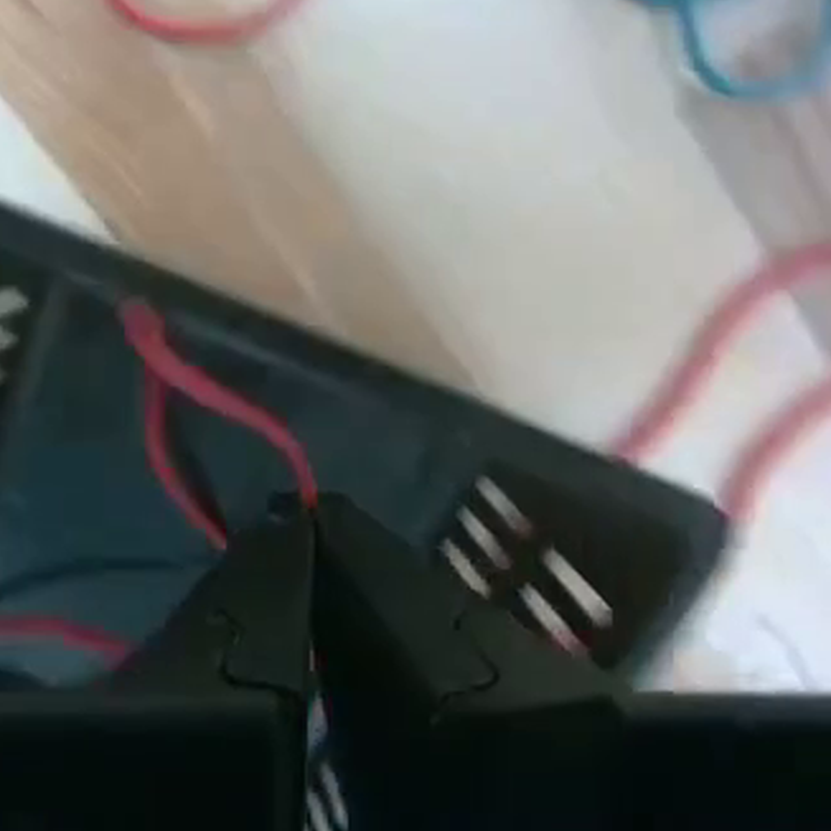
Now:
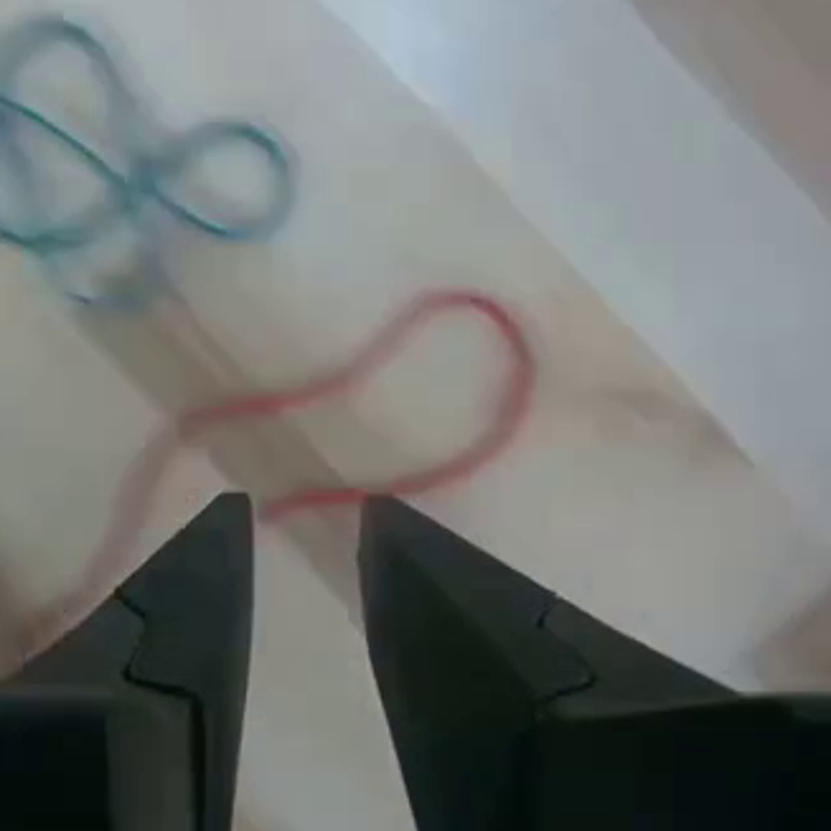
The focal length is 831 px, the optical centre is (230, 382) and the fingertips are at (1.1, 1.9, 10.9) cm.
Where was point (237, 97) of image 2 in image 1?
out of view
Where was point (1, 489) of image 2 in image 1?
[528, 319]
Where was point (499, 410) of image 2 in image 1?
out of view
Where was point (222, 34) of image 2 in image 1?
out of view
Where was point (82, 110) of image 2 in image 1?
out of view
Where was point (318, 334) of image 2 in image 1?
out of view
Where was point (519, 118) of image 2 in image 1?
out of view
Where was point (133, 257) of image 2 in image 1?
[780, 30]
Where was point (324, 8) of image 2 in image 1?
out of view
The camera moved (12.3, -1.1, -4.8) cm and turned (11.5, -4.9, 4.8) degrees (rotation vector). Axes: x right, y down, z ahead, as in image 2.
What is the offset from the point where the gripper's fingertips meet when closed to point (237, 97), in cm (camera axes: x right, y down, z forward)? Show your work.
Same point in image 1: out of view, so can't triangulate
Depth ≈ 18.1 cm
Right of the camera = (x - centre x) × depth / focal length = (237 - 230) × 18.1 / 831 = 0.2 cm
Down from the camera = (y - centre y) × depth / focal length = (97 - 382) × 18.1 / 831 = -6.2 cm
From the fingertips = (right, down, depth) - fingertips = (0.2, -6.2, 18.1) - (1.1, 1.9, 10.9) = (-0.9, -8.1, 7.2) cm
Between the fingers? no
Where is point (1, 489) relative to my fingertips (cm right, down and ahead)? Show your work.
Same point in image 1: (528, 319)
Lens distortion: small
Corrected for the turn = (528, 319) rotated by (-11.5, 4.9, -4.8) degrees = (612, 458)
Shift in x = 612 - 1 = 611 px
Pixels from centre = 612 - 230 = 382 px
Depth = (focal length × move right - pixels from centre × move ahead) / shift = (831 × 12.3 - 382 × (-4.8)) / 611 = (10221.3 - (-1833.6)) / 611 = 12054.9 / 611 = 19.7 cm
Right of the camera = (x - centre x) × depth / focal length = (1 - 230) × 19.7 / 831 = -5.4 cm
Down from the camera = (y - centre y) × depth / focal length = (489 - 382) × 19.7 / 831 = 2.5 cm
From the fingertips = (right, down, depth) - fingertips = (-5.4, 2.5, 19.7) - (1.1, 1.9, 10.9) = (-6.5, 0.6, 8.8) cm
Between the fingers? no
